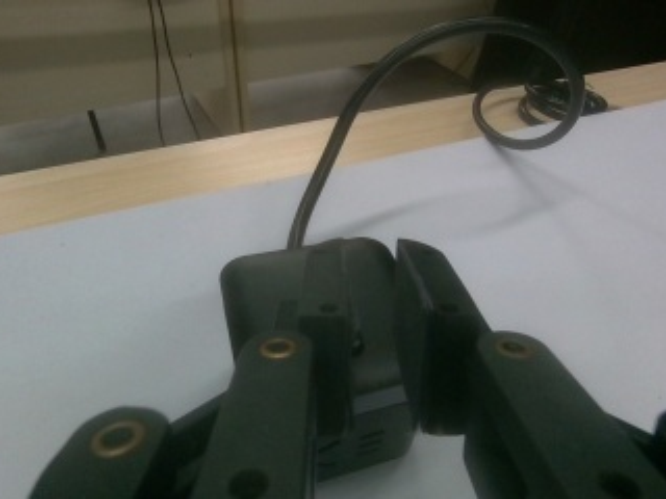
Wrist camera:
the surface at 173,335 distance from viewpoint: 20.2 cm
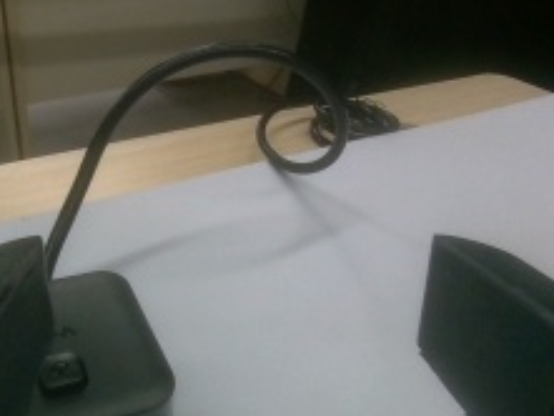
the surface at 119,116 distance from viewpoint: 24.1 cm
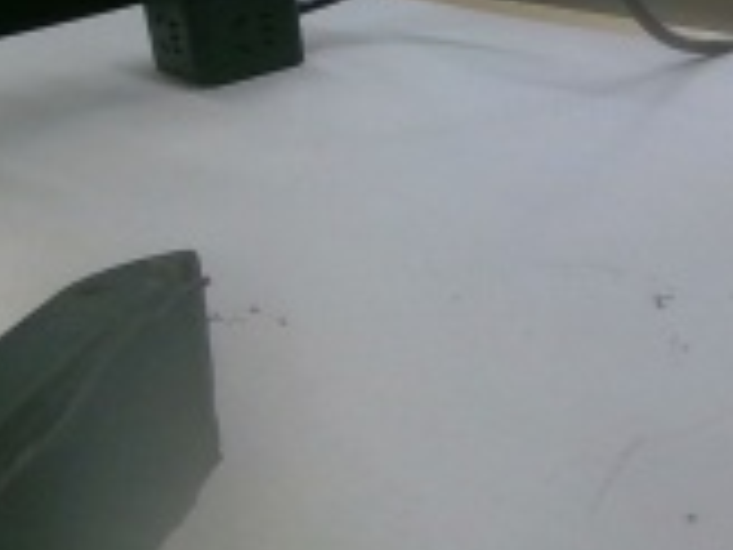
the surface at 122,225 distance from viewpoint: 35.6 cm
